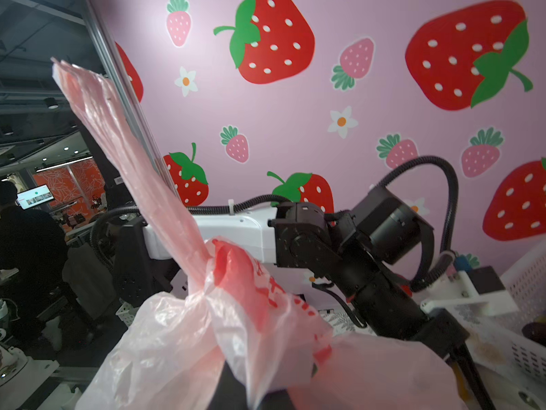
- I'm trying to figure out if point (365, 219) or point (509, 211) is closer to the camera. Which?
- Point (365, 219)
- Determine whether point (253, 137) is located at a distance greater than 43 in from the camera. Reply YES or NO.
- NO
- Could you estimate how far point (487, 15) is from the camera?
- Around 17.2 in
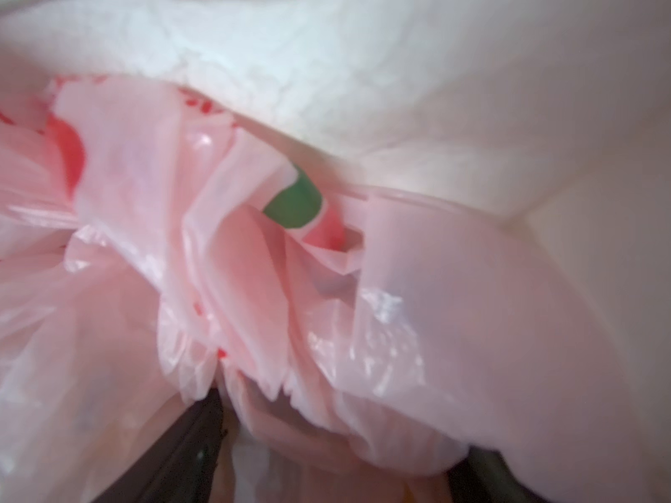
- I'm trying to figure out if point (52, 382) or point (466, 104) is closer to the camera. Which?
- Point (466, 104)
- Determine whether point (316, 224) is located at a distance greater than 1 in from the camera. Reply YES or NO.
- YES
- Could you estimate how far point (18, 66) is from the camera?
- Around 2.2 in
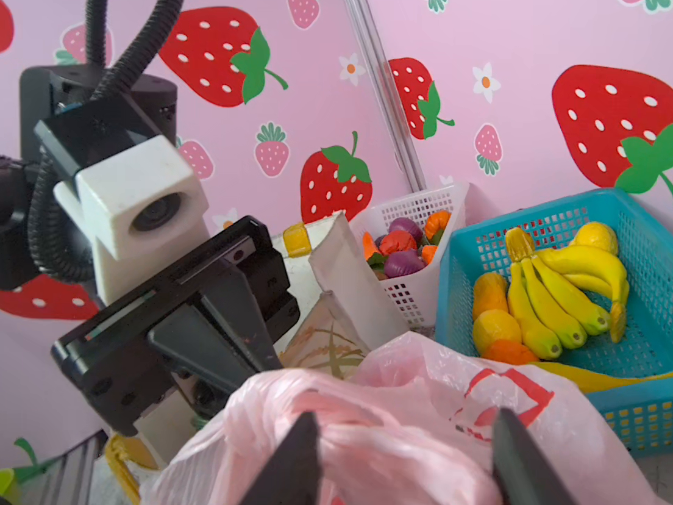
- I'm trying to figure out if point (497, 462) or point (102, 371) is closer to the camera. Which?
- Point (497, 462)
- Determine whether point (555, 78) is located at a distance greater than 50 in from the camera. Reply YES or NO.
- NO
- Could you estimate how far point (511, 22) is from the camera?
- Around 21.3 in
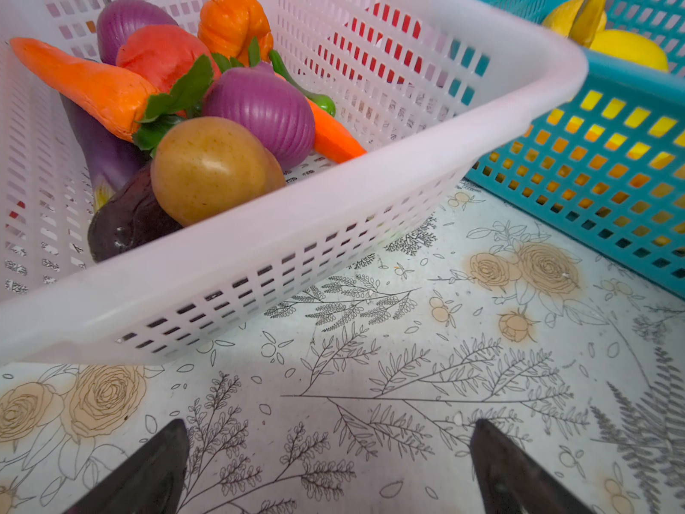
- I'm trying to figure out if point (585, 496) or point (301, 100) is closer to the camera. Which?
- Point (585, 496)
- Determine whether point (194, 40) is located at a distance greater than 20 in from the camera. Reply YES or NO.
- NO
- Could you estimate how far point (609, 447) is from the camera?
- Around 5.7 in
